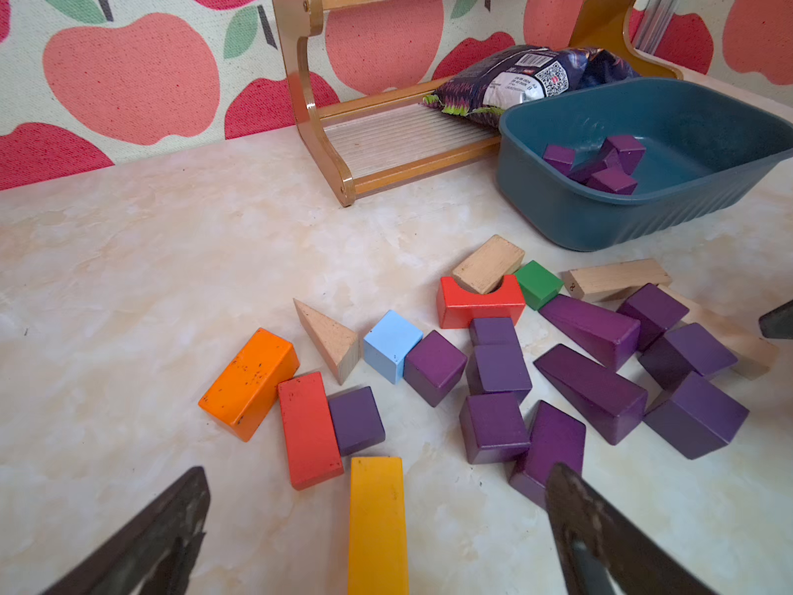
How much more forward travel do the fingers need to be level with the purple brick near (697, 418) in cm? 7.2cm.
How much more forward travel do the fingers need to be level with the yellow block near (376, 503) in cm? 4.8cm.
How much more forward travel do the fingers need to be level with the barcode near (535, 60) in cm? 38.4cm.
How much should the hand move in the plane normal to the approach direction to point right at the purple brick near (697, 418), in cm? Right by 18.0cm; down by 5.4cm.
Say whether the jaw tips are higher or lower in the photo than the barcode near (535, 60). Lower.
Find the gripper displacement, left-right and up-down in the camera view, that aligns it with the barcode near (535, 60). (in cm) Right by 18.5cm; up by 13.5cm.
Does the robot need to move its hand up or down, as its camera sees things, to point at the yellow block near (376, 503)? Down.
